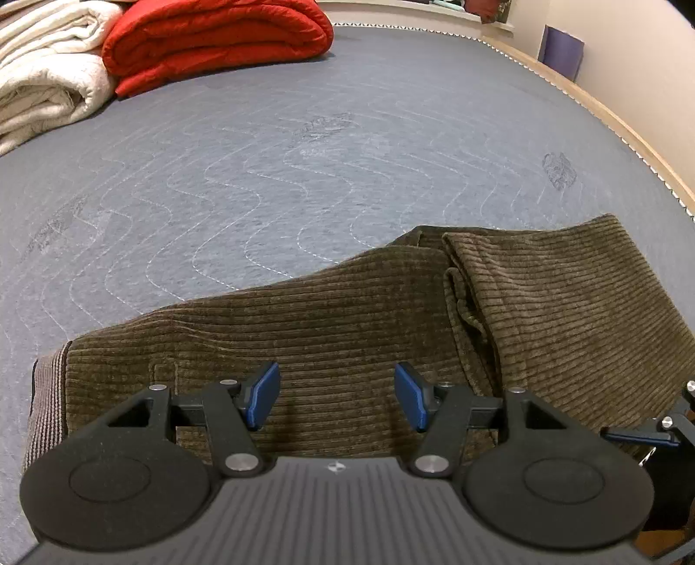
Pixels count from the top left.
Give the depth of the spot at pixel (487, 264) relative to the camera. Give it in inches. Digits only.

9.0

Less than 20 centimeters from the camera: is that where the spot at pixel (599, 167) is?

no

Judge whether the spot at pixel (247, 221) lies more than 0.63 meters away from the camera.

no

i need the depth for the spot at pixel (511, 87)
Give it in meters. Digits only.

0.704

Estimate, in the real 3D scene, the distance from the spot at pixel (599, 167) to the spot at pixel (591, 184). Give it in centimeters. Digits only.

12.3

